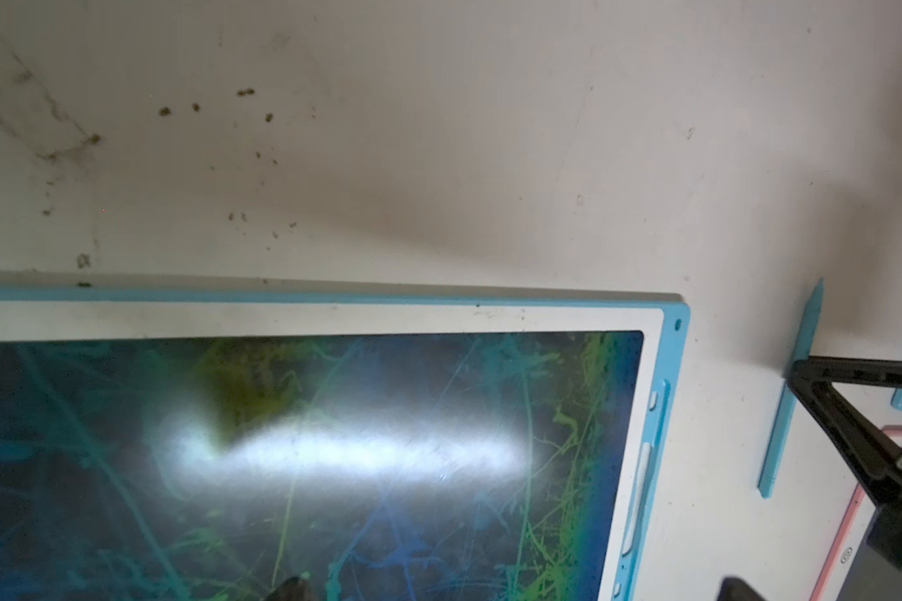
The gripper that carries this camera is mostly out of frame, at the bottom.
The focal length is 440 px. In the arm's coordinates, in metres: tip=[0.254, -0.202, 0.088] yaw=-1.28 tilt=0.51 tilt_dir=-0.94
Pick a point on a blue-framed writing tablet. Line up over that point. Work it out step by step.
Blue-framed writing tablet: at (365, 438)
Going straight down, the gripper lands at: (420, 447)
Error right in the image ≈ -0.018 m
Error up in the image ≈ 0.007 m
Image right, in the arm's axes = (cos(yaw), sin(yaw)) = (cos(-1.28), sin(-1.28)) = (0.287, -0.958)
Image up, in the arm's axes = (-sin(yaw), cos(yaw)) = (0.958, 0.287)
Move = error right * image right + error up * image up = -0.018 * (0.287, -0.958) + 0.007 * (0.958, 0.287) = (0.002, 0.019) m
New position = tip + move = (0.254, -0.202) + (0.002, 0.019) = (0.256, -0.183) m
Distance to move = sqrt(0.002^2 + 0.019^2) = 0.019 m
Lined up already (within 0.02 m)? 0.019 < 0.02, so yes
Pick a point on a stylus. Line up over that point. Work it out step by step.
Stylus: at (790, 398)
Going straight down, the gripper lands at: (420, 447)
Error right in the image ≈ 0.205 m
Error up in the image ≈ -0.021 m, ignoring height (the point only appears above the landing spot because of the viewpoint)
Image right, in the arm's axes = (cos(yaw), sin(yaw)) = (cos(-1.28), sin(-1.28)) = (0.287, -0.958)
Image up, in the arm's axes = (-sin(yaw), cos(yaw)) = (0.958, 0.287)
Move = error right * image right + error up * image up = 0.205 * (0.287, -0.958) + (-0.021) * (0.958, 0.287) = (0.039, -0.202) m
New position = tip + move = (0.254, -0.202) + (0.039, -0.202) = (0.293, -0.404) m
Distance to move = sqrt(0.039^2 + (-0.202)^2) = 0.206 m
Lined up already (within 0.02 m)? 0.206 >= 0.02, so no
